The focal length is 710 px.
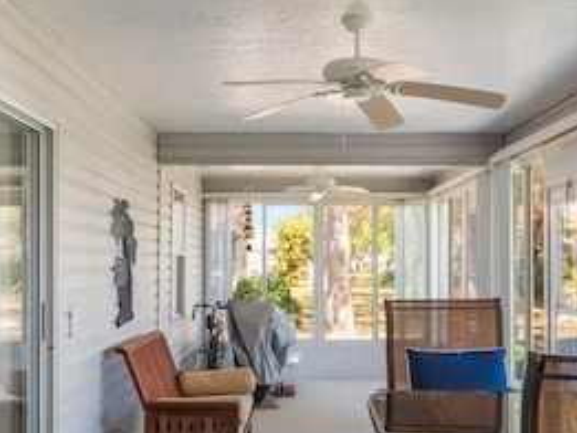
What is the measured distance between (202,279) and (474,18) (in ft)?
19.8

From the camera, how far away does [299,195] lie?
8.54 meters

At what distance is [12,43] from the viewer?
2.97m

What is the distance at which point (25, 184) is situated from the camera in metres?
3.34

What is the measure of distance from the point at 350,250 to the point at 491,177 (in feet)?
9.93

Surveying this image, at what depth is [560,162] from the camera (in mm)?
4799

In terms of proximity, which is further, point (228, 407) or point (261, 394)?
point (261, 394)

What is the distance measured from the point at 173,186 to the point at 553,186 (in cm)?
357

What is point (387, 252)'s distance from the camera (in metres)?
9.00

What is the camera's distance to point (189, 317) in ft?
25.4

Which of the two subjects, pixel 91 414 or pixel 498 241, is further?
pixel 498 241

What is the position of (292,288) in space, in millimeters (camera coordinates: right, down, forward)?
(55, 897, 8826)

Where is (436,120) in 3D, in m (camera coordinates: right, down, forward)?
(1.13, -0.73, 5.48)

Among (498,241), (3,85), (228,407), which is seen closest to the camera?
(3,85)

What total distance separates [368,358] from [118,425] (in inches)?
176

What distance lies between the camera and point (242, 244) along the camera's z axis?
29.8ft

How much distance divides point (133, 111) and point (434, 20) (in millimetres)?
2634

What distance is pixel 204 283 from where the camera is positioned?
8718 millimetres

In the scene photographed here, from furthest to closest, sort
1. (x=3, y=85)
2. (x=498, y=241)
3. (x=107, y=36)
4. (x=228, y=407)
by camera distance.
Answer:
(x=498, y=241) > (x=228, y=407) > (x=107, y=36) > (x=3, y=85)

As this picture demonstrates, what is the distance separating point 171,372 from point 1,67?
287 cm

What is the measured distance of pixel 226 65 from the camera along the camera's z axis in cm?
394

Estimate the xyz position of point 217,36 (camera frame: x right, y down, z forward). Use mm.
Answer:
(-335, -851, 3427)

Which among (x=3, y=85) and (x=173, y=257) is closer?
(x=3, y=85)
